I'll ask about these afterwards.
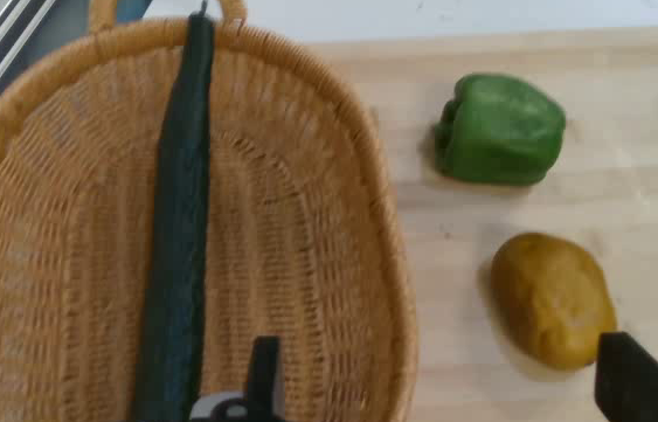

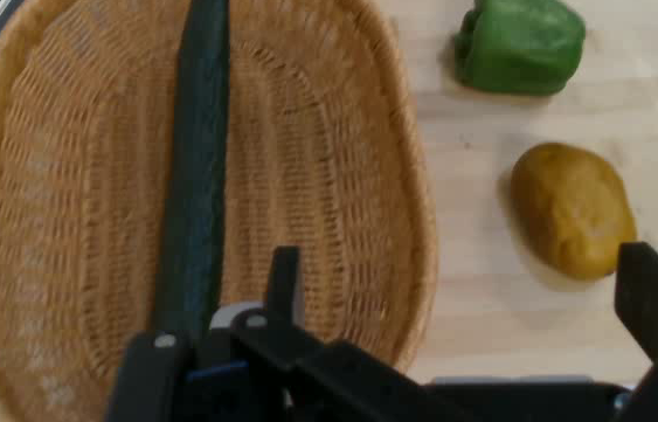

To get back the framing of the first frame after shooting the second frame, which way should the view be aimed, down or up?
up
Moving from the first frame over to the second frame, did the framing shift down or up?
down
